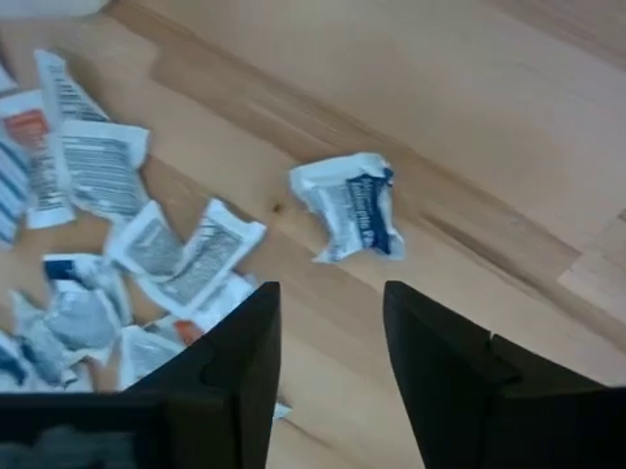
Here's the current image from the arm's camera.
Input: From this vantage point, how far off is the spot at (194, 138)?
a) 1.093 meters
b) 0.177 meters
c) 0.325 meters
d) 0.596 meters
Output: b
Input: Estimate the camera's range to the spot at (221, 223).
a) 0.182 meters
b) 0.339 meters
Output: a
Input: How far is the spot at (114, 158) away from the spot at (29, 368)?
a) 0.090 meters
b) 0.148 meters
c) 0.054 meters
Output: b
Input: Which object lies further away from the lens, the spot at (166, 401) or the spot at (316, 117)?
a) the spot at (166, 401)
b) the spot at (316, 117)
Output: b
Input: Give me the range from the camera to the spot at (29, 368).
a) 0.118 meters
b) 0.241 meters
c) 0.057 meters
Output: b
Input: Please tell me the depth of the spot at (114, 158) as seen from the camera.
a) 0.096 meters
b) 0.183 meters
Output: b
